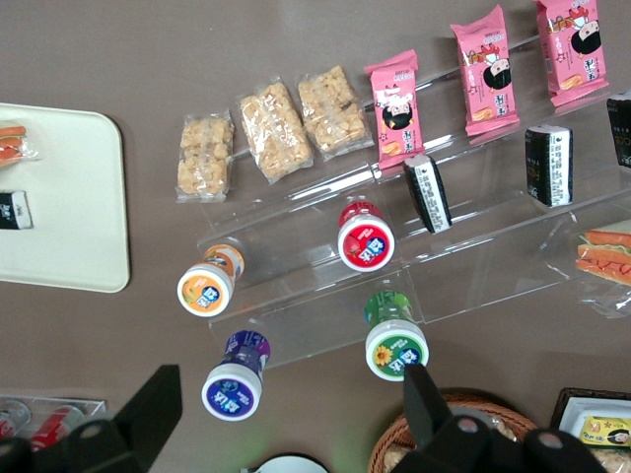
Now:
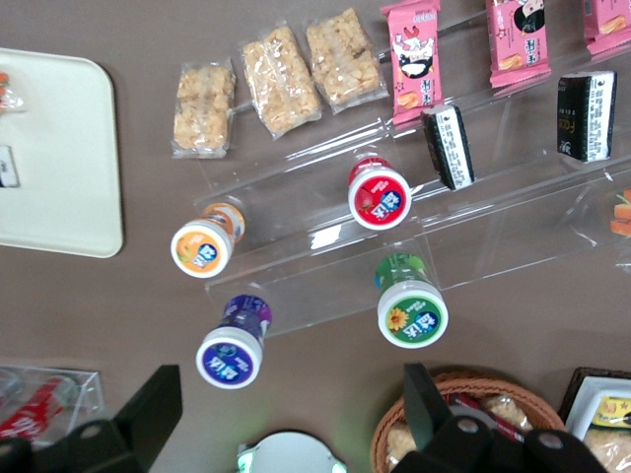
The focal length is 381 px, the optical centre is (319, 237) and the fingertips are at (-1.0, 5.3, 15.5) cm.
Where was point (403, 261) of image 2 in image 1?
[389, 299]
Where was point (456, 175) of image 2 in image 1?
[435, 220]
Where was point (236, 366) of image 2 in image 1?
[238, 399]
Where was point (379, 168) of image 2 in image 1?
[365, 216]
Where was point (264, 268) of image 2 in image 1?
[263, 306]
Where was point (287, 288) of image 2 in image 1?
[284, 323]
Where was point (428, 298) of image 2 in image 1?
[409, 337]
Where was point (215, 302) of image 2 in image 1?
[217, 337]
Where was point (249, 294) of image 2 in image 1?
[249, 329]
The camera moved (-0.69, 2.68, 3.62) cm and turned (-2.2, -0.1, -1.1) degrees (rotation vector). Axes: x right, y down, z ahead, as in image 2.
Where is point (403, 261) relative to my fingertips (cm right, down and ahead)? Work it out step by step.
In image 1: (389, 299)
Lens distortion: small
Without the rotation = (389, 299) rotated by (2.2, 0.1, 1.1) degrees = (388, 285)
Parallax in y = 285 − 261 = 24 px
Pixels from centre = 285 − 237 = 48 px
Depth = (focal length × move down − pixels from centre × move ahead) ÷ parallax = (381 × 2.68 − 48 × 3.62) ÷ 24 = (1021.08 − 173.76) ÷ 24 = 847.32 ÷ 24 = 35.3 cm
Right of the camera = (x − centre x) × depth ÷ focal length = (403 − 319) × 35.3 ÷ 381 = 7.8 cm
Down from the camera = (y − centre y) × depth ÷ focal length = (261 − 237) × 35.3 ÷ 381 = 2.2 cm
Offset = (right, down, depth) − fingertips = (7.8, 2.2, 35.3) − (-1.0, 5.3, 15.5) = (8.8, -3.1, 19.8) cm
Between the fingers? no
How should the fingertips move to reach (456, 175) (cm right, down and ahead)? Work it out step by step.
In image 1: (435, 220)
Lens distortion: small
Without the rotation = (435, 220) rotated by (2.2, 0.1, 1.1) degrees = (436, 208)
Parallax in y = 208 − 175 = 33 px
Pixels from centre = 208 − 237 = -29 px
Depth = (focal length × move down − pixels from centre × move ahead) ÷ parallax = (381 × 2.68 − (-29) × 3.62) ÷ 33 = (1021.08 − (-104.98)) ÷ 33 = 1126.06 ÷ 33 = 34.1 cm
Right of the camera = (x − centre x) × depth ÷ focal length = (456 − 319) × 34.1 ÷ 381 = 12.3 cm
Down from the camera = (y − centre y) × depth ÷ focal length = (175 − 237) × 34.1 ÷ 381 = -5.5 cm
Offset = (right, down, depth) − fingertips = (12.3, -5.5, 34.1) − (-1.0, 5.3, 15.5) = (13.3, -10.8, 18.6) cm
Between the fingers? no
